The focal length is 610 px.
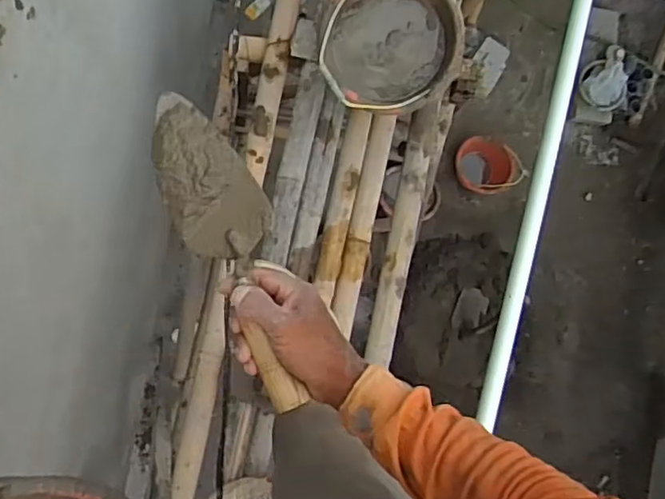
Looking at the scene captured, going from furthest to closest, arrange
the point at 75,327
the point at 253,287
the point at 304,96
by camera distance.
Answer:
the point at 75,327
the point at 304,96
the point at 253,287

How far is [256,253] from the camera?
1.373 m

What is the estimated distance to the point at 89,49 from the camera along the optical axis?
1.263 meters

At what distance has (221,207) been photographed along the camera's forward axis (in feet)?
1.978

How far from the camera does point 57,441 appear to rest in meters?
1.473

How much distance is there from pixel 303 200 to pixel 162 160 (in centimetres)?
82.9

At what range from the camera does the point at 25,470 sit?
1.287m

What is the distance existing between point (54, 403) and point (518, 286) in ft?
3.513

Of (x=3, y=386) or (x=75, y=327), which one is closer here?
(x=3, y=386)

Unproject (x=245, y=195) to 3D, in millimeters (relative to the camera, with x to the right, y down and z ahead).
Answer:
(-85, -53, 598)

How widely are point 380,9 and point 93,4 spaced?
0.583 m

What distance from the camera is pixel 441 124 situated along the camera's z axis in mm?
1624

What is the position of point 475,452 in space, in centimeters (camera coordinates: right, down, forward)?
(11.3, 16.0, 48.2)

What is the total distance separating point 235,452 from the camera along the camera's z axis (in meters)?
1.357

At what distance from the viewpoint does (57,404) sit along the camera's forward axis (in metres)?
1.444

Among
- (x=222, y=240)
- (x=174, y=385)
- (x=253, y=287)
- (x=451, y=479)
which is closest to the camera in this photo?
(x=451, y=479)

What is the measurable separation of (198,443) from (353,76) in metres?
0.874

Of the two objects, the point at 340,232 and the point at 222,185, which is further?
the point at 340,232

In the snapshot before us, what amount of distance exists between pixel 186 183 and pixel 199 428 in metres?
0.941

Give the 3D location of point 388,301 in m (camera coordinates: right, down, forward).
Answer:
(0.129, 0.120, 1.420)

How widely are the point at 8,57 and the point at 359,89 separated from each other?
0.652 metres

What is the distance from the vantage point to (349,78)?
1.253 meters

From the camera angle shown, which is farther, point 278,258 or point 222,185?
point 278,258
